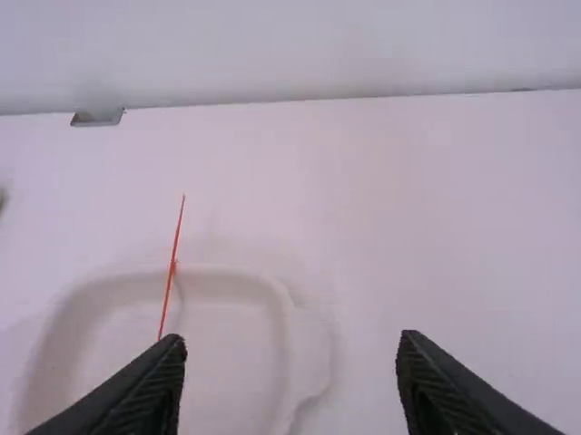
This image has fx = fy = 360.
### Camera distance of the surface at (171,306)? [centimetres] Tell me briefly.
30.7 cm.

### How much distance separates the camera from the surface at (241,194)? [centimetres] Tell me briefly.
About 38.0 cm from the camera.

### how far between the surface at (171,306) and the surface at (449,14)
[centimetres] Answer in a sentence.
My estimate is 43.3 cm.

